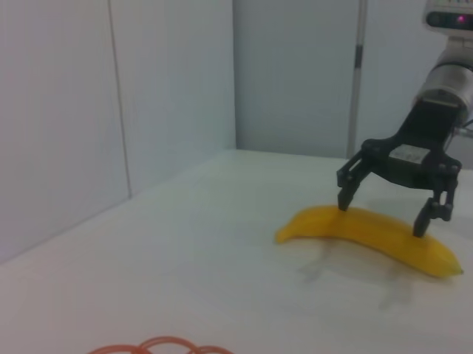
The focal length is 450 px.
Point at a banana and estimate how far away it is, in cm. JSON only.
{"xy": [325, 221], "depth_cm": 49.8}
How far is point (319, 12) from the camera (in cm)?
82.2
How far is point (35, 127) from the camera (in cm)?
49.5
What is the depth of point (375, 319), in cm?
36.6
